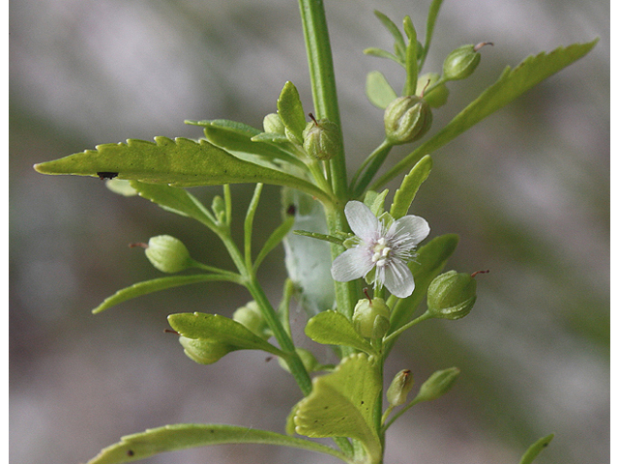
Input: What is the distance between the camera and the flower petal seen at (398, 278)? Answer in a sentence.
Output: The camera is separated from the flower petal seen at (398, 278) by 48 mm.
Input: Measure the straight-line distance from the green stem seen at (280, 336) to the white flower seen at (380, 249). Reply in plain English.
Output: Straight-line distance, the green stem seen at (280, 336) to the white flower seen at (380, 249): 13 mm.
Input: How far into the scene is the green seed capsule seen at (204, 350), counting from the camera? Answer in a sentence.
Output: The z-distance from the camera to the green seed capsule seen at (204, 350) is 53 mm.
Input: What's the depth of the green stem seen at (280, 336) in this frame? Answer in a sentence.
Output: Relative to the camera, the green stem seen at (280, 336) sits at a depth of 57 mm.
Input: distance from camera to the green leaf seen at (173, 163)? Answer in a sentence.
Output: Relative to the camera, the green leaf seen at (173, 163) sits at a depth of 47 mm.
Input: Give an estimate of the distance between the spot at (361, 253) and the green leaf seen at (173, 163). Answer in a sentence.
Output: As the crow flies, the spot at (361, 253) to the green leaf seen at (173, 163) is 12 mm.
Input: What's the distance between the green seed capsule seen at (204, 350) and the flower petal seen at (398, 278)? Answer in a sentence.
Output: The distance separating the green seed capsule seen at (204, 350) and the flower petal seen at (398, 278) is roughly 14 mm.
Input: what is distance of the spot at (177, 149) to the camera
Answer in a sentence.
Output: Relative to the camera, the spot at (177, 149) sits at a depth of 47 mm.
